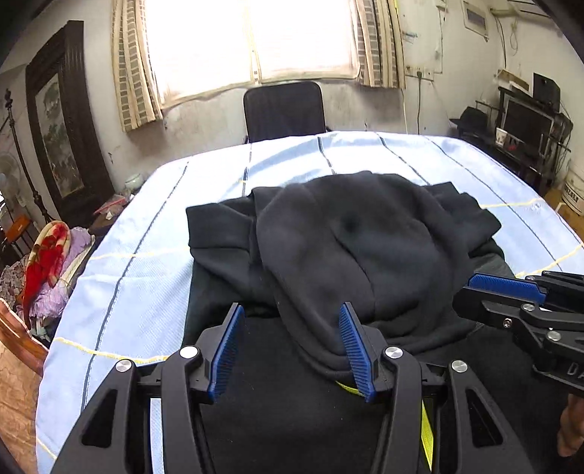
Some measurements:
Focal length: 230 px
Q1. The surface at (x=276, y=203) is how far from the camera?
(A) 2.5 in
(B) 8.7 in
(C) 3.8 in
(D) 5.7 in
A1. B

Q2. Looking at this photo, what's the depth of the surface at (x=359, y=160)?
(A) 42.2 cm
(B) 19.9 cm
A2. A

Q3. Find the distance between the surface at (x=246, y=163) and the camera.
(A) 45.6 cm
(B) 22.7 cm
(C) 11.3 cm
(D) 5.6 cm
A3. A

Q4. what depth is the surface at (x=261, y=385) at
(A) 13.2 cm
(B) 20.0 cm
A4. A

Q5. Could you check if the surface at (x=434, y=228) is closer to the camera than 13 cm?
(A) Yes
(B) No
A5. B

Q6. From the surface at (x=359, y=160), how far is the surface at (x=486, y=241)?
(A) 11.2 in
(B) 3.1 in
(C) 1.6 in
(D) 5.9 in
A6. A

